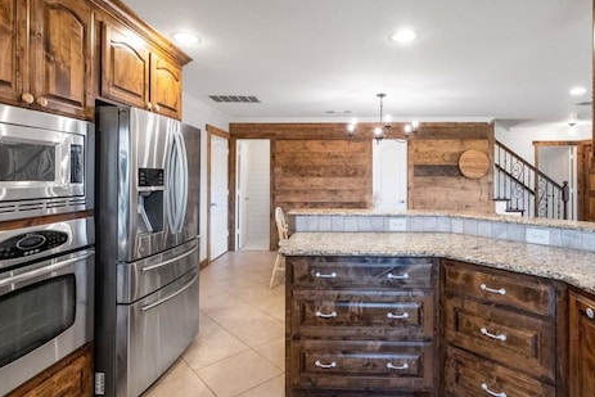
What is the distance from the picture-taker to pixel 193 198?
2.64 meters

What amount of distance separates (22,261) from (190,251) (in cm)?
111

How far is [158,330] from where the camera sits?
228cm

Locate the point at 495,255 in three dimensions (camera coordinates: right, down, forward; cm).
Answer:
(105, 30, 175)

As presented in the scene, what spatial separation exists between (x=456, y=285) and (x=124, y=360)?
187cm

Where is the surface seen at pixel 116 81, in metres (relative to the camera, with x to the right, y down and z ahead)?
(-1.06, -0.70, 2.16)

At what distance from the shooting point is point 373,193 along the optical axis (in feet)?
19.3

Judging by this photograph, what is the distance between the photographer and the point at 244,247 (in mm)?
6595

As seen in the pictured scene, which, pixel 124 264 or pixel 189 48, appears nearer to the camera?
pixel 124 264

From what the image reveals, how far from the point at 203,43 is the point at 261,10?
744 mm

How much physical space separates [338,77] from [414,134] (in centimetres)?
278

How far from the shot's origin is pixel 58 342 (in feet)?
5.93

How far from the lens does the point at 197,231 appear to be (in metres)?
2.70

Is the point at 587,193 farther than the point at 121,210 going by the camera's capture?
Yes

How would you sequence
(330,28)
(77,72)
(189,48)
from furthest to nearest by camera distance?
(189,48) → (330,28) → (77,72)

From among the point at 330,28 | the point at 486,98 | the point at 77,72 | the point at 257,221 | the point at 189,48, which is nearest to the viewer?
the point at 77,72

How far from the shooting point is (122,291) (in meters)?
2.04

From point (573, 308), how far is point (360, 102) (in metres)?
3.69

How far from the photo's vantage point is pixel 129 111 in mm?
1994

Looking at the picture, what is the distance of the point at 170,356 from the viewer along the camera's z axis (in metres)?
2.42

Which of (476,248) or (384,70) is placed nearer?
(476,248)

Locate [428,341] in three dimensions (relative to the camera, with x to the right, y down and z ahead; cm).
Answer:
(74, 80, 189)

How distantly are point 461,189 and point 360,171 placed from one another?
1.75 meters
